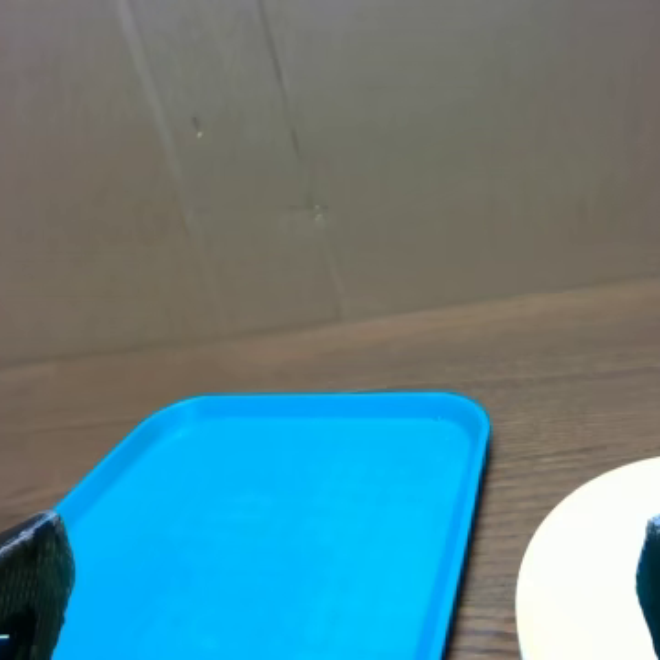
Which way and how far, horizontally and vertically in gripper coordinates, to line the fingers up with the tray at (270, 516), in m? left by 0.055 m; down by 0.201 m
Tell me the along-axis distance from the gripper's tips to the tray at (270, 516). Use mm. around 230 mm
